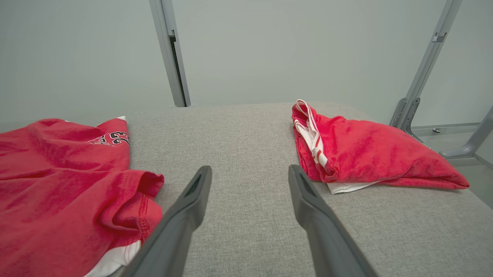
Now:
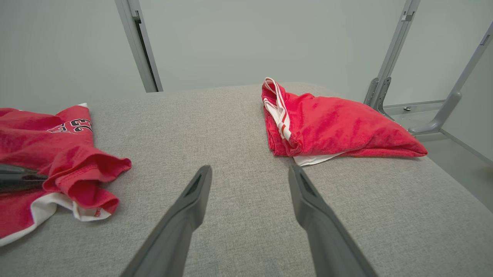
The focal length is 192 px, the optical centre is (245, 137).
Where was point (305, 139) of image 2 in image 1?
[341, 166]
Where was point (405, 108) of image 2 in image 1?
[434, 130]
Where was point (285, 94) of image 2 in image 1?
[316, 116]
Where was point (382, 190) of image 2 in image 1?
[422, 224]
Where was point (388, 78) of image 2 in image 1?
[417, 99]
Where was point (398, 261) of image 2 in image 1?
out of view
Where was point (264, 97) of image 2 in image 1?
[295, 118]
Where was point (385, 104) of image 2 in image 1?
[413, 124]
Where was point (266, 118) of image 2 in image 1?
[296, 139]
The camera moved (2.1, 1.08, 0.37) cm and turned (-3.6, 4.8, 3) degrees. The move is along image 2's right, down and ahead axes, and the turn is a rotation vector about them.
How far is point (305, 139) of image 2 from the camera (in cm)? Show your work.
In image 1: (341, 166)
Lens distortion: small
Without the rotation = (341, 166) rotated by (3.6, -4.8, -3) degrees = (322, 148)
Disparity in x = 322 - 305 = 17 px
Pixels from centre = 322 - 245 = 77 px
Depth = (focal length × move right - pixels from centre × move ahead) / disparity = (192 × 2.1 - 77 × 0.37) / 17 = (403.2 - 28.49) / 17 = 374.71 / 17 = 22.0 cm
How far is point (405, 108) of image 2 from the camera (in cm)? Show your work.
In image 1: (434, 130)
Lens distortion: too large to triangulate
Depth by eye ≈ 108.9 cm
